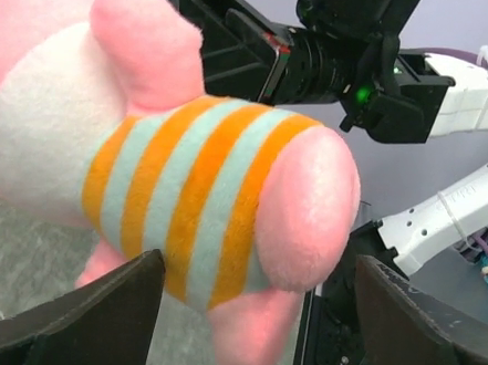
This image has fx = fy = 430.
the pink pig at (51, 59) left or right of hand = left
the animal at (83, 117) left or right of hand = left
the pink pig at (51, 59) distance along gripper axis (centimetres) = 4.1
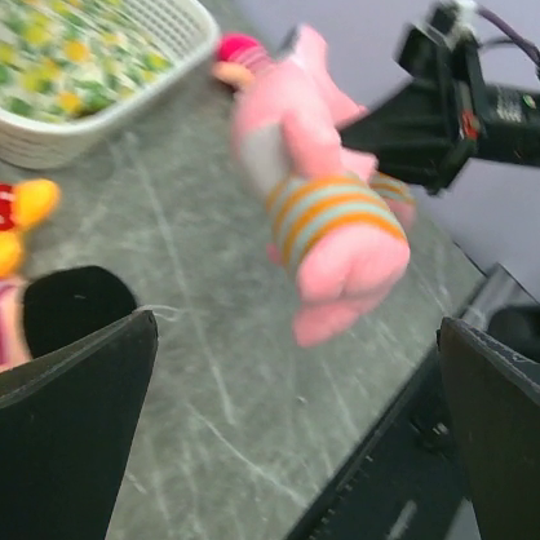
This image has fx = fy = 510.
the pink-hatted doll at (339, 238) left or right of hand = right
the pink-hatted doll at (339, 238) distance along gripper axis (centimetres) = 8.9
